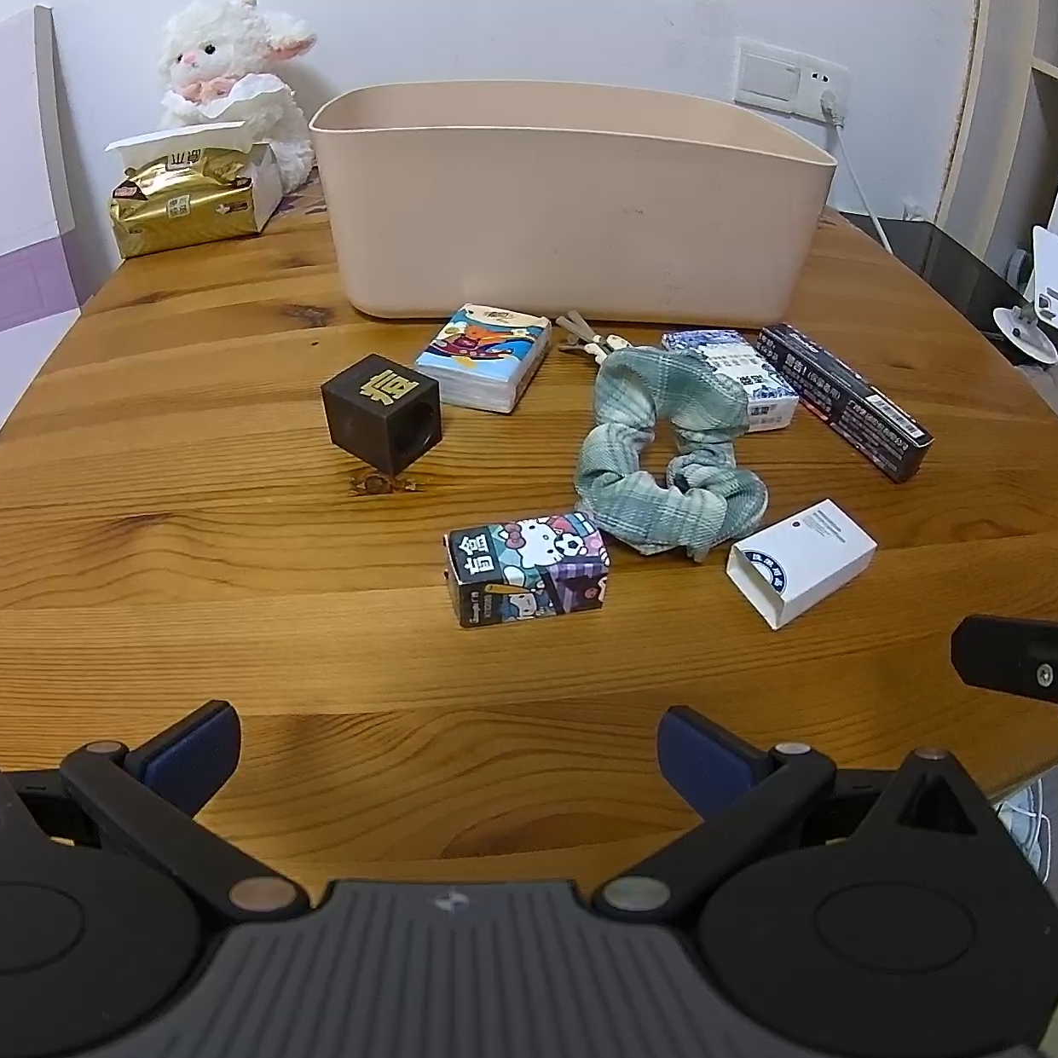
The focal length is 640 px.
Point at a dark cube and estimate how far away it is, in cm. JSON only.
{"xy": [381, 406], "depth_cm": 24.7}
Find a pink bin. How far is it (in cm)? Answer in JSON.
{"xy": [546, 198], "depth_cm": 27.3}
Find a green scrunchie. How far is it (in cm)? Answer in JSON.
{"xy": [713, 502], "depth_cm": 21.3}
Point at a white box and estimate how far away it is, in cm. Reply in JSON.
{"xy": [798, 559], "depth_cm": 21.1}
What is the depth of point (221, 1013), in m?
0.04
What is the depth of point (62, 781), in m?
0.08
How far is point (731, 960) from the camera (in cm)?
4.6
